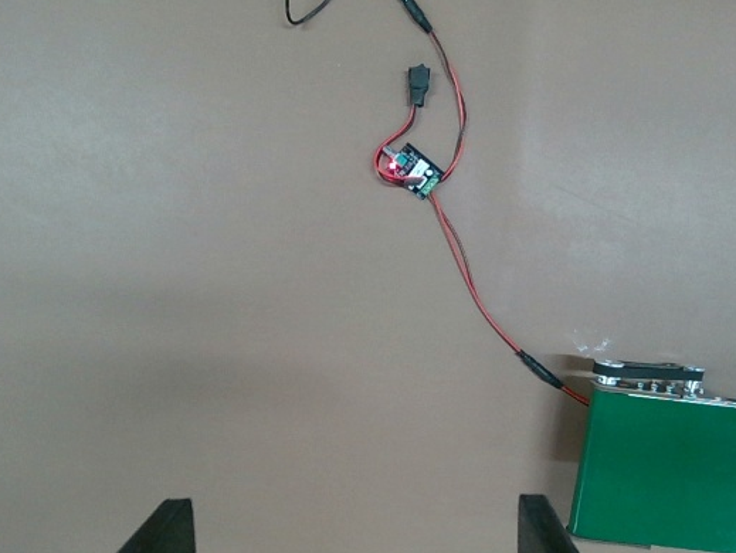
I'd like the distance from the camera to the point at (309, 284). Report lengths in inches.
23 in
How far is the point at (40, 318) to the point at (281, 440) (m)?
0.28 m
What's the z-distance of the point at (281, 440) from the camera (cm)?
59 cm
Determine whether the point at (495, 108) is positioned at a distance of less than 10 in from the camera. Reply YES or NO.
NO
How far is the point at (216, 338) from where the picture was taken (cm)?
59 cm
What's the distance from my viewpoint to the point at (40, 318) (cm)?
59 cm
